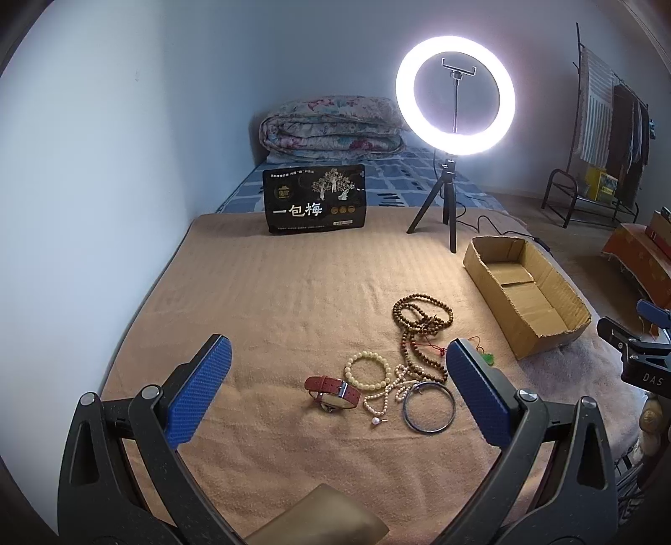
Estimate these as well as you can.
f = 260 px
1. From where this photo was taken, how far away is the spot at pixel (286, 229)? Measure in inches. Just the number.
23.3
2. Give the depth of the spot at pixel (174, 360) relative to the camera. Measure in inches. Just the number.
12.5
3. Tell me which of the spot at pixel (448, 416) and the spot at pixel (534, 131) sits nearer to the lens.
spot at pixel (448, 416)
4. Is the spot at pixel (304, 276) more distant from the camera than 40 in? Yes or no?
No
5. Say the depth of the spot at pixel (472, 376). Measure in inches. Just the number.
3.2
